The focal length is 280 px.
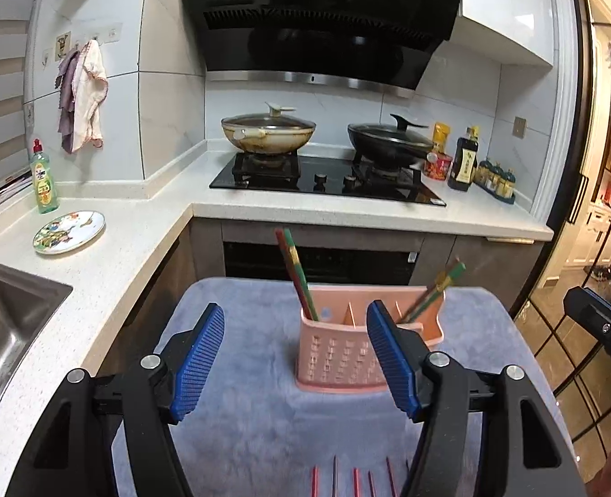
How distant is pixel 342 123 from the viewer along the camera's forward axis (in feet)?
3.721

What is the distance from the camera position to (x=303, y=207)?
71.4 cm

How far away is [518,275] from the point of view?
0.904m

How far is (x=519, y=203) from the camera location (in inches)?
38.42

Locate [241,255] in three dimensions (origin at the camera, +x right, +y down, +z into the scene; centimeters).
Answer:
(-18.6, 2.0, 79.4)

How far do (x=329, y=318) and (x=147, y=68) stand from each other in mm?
739

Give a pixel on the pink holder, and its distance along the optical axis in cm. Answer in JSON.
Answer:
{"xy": [340, 354], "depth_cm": 30.8}

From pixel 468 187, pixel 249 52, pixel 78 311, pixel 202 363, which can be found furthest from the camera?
pixel 468 187

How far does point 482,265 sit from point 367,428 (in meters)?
0.798

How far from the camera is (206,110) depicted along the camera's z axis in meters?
1.072

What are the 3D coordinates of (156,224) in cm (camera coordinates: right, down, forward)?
(-33.9, -5.0, 56.7)

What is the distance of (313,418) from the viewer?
1.041 ft

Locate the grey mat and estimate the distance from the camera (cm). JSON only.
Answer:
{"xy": [256, 427], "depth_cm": 30.0}

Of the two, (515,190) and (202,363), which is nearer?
(202,363)

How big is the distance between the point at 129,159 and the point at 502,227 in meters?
1.159

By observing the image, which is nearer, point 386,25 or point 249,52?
point 386,25

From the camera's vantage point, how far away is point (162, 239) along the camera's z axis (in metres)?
0.524

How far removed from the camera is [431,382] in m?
0.070

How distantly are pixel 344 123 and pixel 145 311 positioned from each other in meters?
1.066
